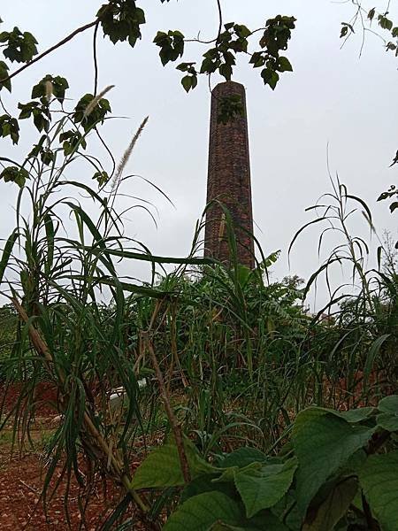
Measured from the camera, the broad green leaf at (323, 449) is 1.54 meters away.
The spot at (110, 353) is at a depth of 1.90 meters.
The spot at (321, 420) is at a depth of 1.58 meters.
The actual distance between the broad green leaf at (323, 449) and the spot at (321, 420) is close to 0.06 meters.
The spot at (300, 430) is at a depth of 1.57 meters.
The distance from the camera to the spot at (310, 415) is 1.59 meters.
